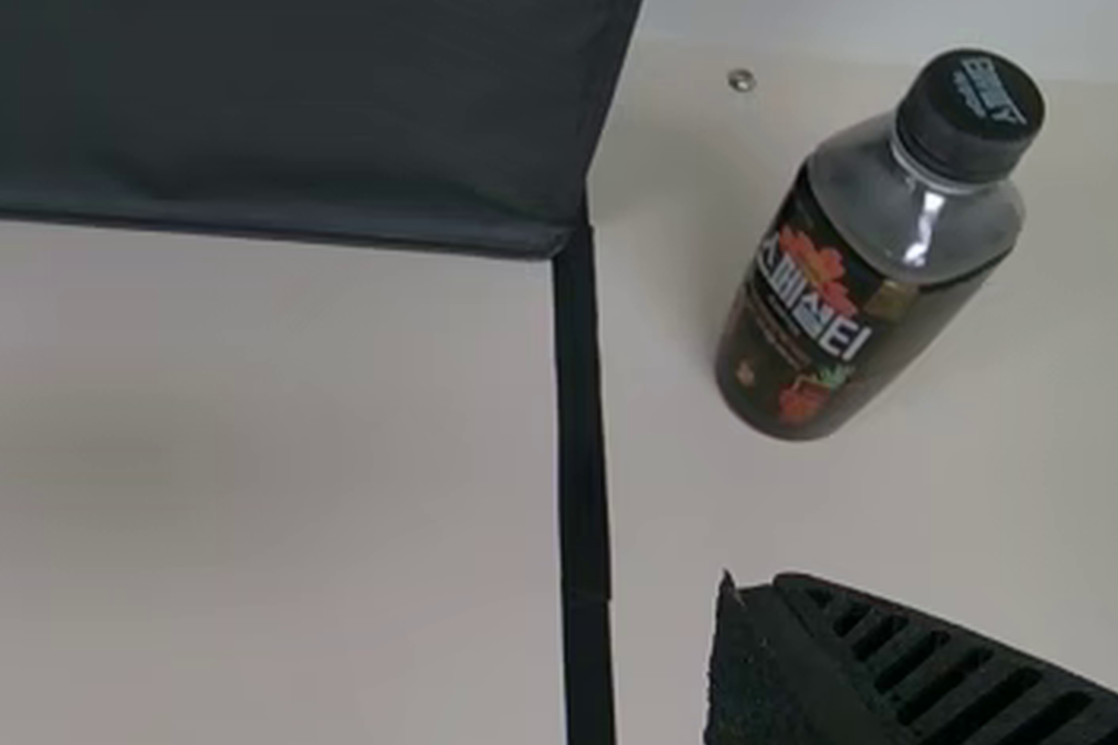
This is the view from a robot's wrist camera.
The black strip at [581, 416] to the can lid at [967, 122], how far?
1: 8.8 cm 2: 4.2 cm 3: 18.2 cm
3
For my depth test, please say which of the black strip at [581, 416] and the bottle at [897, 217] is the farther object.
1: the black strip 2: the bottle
1
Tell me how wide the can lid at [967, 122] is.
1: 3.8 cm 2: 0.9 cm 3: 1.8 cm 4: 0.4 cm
1
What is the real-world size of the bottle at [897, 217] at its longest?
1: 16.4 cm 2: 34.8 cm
1
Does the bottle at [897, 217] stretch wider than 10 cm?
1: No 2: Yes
1
